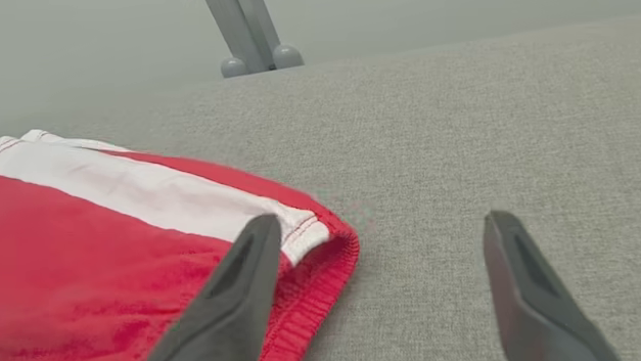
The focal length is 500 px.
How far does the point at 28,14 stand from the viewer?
0.710m

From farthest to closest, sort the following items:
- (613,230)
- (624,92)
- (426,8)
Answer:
(426,8)
(624,92)
(613,230)

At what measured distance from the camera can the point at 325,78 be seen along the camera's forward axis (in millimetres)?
374

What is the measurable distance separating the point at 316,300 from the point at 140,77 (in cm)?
64.3

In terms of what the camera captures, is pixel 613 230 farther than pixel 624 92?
No

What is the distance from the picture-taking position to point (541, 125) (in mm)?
268

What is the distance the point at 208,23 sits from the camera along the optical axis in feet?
2.220

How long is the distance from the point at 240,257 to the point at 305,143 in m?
0.223

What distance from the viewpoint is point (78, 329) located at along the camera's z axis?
0.217 metres

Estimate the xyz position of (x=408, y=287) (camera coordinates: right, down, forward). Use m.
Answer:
(0.037, 0.046, 0.216)

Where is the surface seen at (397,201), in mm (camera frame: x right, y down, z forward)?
(38, 11, 254)

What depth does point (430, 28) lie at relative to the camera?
63.2cm

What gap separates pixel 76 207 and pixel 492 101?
9.56 inches

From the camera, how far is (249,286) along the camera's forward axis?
0.282ft

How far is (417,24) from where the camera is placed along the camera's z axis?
631 mm

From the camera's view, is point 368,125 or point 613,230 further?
point 368,125

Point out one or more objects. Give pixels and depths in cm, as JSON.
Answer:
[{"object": "garment", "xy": [29, 276], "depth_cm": 26.1}]

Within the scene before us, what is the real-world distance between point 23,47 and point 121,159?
1.898 ft
